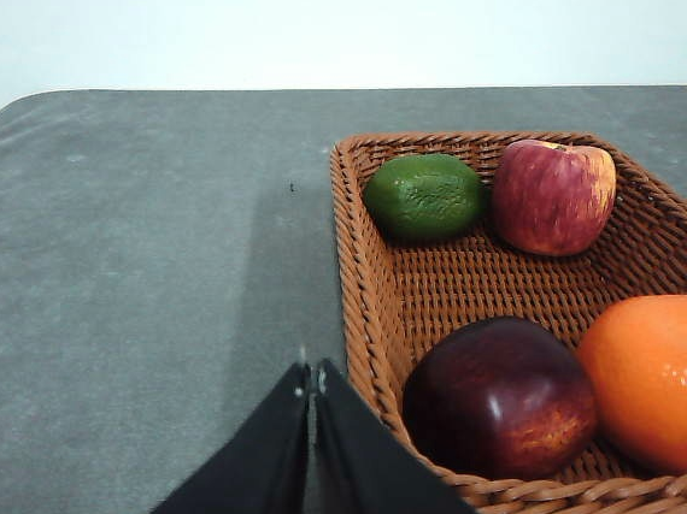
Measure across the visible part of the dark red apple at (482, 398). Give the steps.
True size: about 6.8 cm
Edges: (403, 398), (593, 398)
Apparent size = 593 - 403 = 190 px
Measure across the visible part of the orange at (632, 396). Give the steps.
True size: about 6.5 cm
Edges: (632, 297), (632, 456)
Apparent size = 456 - 297 = 159 px
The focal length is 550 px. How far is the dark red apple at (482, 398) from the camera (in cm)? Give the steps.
Distance = focal length * true size / apparent size = 550 * 6.8 / 190 = 19.7 cm
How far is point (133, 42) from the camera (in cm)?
68.6
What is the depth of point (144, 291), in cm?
34.9
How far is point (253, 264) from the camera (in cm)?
37.5
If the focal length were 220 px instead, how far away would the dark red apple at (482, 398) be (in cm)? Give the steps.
Distance = focal length * true size / apparent size = 220 * 6.8 / 190 = 7.9 cm
